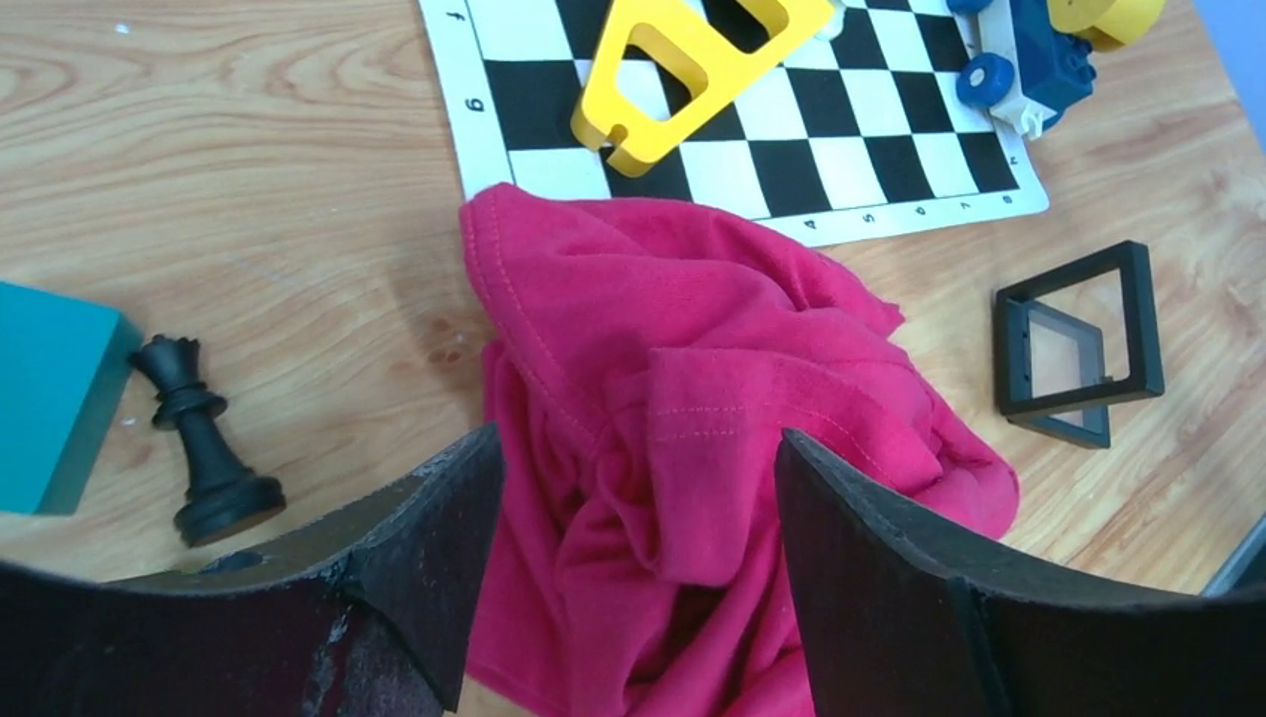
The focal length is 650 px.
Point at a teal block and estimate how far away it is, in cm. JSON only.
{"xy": [67, 339], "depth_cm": 15.0}
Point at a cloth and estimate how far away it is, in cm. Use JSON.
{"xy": [753, 369], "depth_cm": 17.0}
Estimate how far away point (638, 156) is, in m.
0.243
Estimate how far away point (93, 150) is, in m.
0.182
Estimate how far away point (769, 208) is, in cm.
28.4
